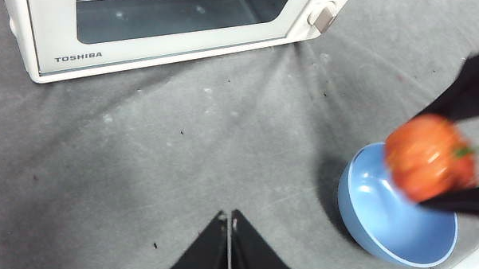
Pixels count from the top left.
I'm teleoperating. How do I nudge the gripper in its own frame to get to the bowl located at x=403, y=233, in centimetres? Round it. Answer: Move 20 cm to the right, 18 cm down and 24 cm forward.
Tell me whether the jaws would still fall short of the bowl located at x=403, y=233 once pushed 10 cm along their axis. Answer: Yes.
